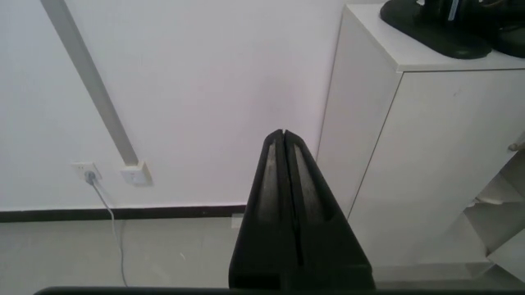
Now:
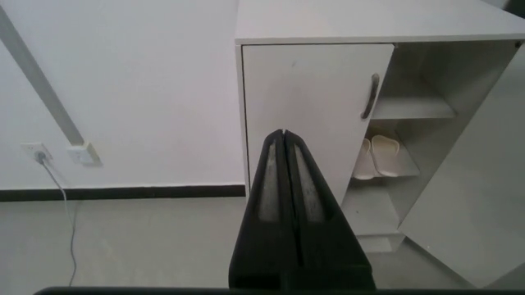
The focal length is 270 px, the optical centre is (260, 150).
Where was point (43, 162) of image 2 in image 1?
[92, 182]
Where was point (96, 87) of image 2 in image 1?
[162, 104]
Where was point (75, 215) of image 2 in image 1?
[122, 235]
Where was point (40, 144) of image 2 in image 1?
[91, 164]
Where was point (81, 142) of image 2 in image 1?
[135, 163]
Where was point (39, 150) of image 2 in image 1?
[90, 170]
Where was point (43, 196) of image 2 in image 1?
[87, 216]
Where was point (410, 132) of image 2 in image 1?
hidden
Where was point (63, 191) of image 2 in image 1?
[110, 211]
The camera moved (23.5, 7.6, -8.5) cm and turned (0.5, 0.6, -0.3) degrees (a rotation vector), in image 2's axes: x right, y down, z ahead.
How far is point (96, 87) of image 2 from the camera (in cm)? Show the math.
Match in image 1: (162, 104)
Lens distortion: small
Without the rotation = (162, 104) rotated by (-0.5, -0.6, 0.3) degrees = (159, 106)
Disparity in x = 159 - 96 = 63 px
Pixels from centre = 159 - 260 = -101 px
Depth = (focal length · move right - pixels from centre · move ahead) / disparity = (270 · 23.5 - (-101) · (-8.5)) / 63 = (6345 - 858.5) / 63 = 5486.5 / 63 = 87.1 cm
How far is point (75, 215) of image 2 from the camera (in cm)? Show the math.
Match in image 1: (122, 235)
Lens distortion: small
Without the rotation = (122, 235) rotated by (-0.5, -0.6, 0.3) degrees = (118, 237)
Disparity in x = 118 - 75 = 43 px
Pixels from centre = 118 - 260 = -142 px
Depth = (focal length · move right - pixels from centre · move ahead) / disparity = (270 · 23.5 - (-142) · (-8.5)) / 43 = (6345 - 1207) / 43 = 5138 / 43 = 119.5 cm
